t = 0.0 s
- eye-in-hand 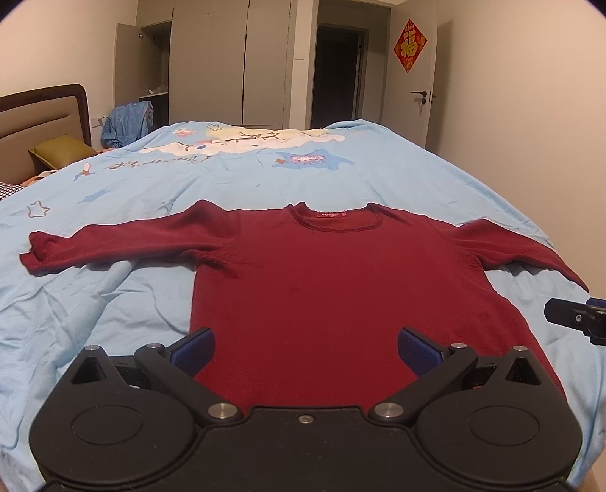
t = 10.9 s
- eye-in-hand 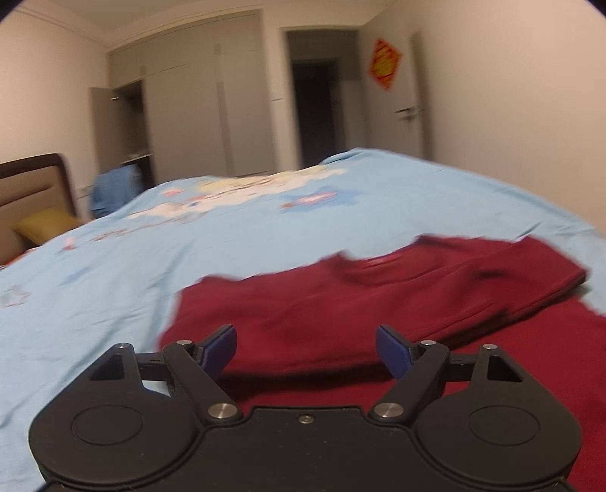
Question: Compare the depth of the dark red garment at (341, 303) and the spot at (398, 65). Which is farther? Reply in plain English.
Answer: In this photo, of the dark red garment at (341, 303) and the spot at (398, 65), the more distant one is the spot at (398, 65).

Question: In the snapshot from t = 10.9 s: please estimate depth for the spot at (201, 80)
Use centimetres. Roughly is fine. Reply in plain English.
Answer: The range from the camera to the spot at (201, 80) is 236 cm.

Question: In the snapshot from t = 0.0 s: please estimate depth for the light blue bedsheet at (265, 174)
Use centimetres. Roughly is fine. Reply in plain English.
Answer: The image puts the light blue bedsheet at (265, 174) at a depth of 78 cm.

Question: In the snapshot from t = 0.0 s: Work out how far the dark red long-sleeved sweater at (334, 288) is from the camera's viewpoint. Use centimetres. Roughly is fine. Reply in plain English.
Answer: The dark red long-sleeved sweater at (334, 288) sits 36 cm from the camera.

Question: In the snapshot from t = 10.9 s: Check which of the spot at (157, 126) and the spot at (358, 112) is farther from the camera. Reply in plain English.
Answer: Depth comparison of the spot at (157, 126) and the spot at (358, 112): the farther is the spot at (358, 112).

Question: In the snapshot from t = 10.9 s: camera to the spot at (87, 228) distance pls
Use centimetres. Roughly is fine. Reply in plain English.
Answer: Along the camera's viewing axis, the spot at (87, 228) is 84 cm out.

